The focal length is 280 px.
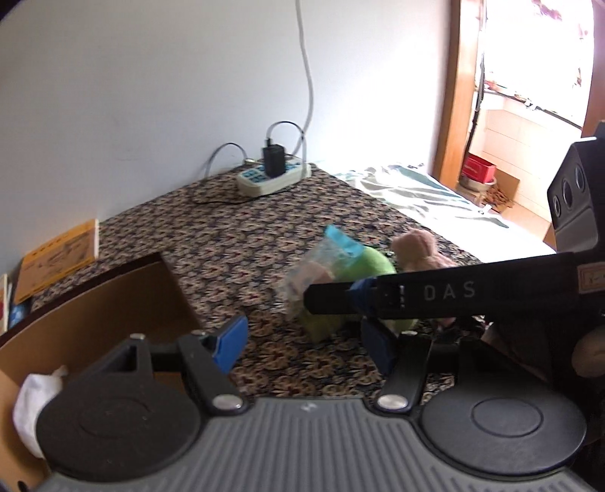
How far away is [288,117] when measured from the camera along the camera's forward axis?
767 millimetres

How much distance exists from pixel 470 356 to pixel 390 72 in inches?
44.56

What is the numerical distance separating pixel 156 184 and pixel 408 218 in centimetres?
59.9

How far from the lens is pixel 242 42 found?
0.553 meters

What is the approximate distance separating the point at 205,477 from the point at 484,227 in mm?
876

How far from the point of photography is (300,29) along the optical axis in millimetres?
598

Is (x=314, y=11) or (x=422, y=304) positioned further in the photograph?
(x=314, y=11)

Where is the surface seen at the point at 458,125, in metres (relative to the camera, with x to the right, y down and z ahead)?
(0.827, -0.710, 1.310)

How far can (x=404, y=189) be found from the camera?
0.881m

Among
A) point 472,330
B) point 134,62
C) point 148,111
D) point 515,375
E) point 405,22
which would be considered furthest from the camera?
point 405,22

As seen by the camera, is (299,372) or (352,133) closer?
(299,372)

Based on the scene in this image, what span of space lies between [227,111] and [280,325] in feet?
1.884

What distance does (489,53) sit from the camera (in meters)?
1.214

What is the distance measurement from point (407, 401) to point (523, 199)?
115.10 inches

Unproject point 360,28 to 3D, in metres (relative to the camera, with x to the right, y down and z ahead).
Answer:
(0.164, -0.754, 0.718)

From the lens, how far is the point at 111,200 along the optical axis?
1.829 feet

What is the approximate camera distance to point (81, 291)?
24.3 centimetres

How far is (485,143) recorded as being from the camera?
217.8 centimetres

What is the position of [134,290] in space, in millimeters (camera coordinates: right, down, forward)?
(-210, 45, 285)

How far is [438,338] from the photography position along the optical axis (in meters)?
0.319

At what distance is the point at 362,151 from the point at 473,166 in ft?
3.687

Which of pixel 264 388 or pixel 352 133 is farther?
pixel 352 133

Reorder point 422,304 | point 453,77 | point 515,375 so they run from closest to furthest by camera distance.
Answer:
point 515,375
point 422,304
point 453,77
